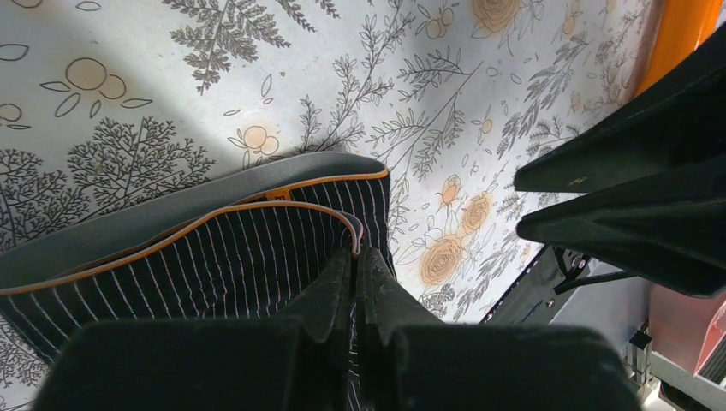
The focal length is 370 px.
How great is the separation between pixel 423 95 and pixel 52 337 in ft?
0.64

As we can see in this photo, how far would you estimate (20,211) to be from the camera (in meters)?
0.12

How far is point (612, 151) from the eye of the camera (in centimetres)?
16.6

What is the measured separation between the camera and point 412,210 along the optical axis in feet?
0.75

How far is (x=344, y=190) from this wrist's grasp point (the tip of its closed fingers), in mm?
41

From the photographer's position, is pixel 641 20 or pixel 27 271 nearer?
pixel 27 271

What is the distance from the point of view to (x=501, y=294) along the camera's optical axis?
1.113 ft

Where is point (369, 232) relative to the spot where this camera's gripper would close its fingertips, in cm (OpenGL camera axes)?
(0.5, 0.7, -4.6)

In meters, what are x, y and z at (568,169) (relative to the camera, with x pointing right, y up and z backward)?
(0.101, 0.019, -0.180)

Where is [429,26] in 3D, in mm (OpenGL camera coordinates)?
(32, 92, -184)

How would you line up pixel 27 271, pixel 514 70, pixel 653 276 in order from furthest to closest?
pixel 514 70, pixel 653 276, pixel 27 271

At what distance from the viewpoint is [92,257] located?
137 millimetres

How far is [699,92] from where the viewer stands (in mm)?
137

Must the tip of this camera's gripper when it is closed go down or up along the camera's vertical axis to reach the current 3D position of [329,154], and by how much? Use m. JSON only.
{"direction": "up", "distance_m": 0.045}

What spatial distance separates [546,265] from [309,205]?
0.29m

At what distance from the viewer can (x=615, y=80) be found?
0.996 feet

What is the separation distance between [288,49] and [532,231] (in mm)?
134

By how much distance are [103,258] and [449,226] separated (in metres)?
0.20

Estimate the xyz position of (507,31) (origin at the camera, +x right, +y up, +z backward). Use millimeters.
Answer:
(84, 105, -215)

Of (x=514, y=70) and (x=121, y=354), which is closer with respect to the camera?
(x=121, y=354)

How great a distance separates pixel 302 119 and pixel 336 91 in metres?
0.02

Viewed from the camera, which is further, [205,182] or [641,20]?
[641,20]

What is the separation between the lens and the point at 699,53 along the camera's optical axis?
0.462 ft

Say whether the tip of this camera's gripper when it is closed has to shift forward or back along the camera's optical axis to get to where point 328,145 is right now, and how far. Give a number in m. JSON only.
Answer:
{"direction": "forward", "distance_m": 0.030}

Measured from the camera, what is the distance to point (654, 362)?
76.8 cm

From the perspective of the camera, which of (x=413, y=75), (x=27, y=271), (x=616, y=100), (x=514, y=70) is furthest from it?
(x=616, y=100)

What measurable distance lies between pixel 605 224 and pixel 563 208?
17mm
